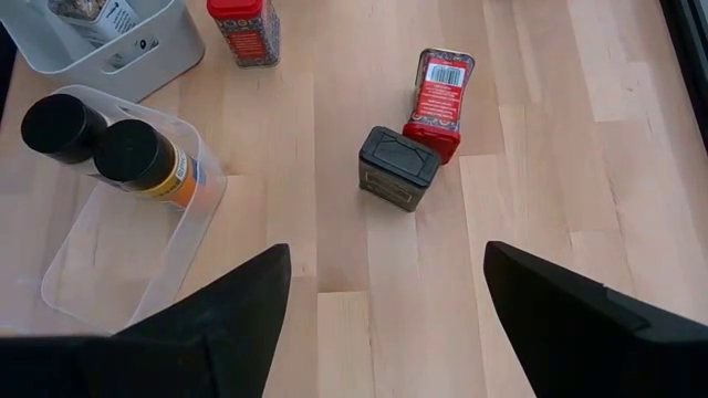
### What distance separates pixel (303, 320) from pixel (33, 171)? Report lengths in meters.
My estimate is 0.312m.

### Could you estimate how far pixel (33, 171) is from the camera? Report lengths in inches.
Approximately 14.1in.

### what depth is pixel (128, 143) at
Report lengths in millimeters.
240mm, roughly.

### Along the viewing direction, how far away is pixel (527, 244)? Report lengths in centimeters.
Roughly 32.9cm from the viewpoint.

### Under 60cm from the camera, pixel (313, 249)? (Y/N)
Y

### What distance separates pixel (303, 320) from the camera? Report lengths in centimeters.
Maybe 31.7cm.

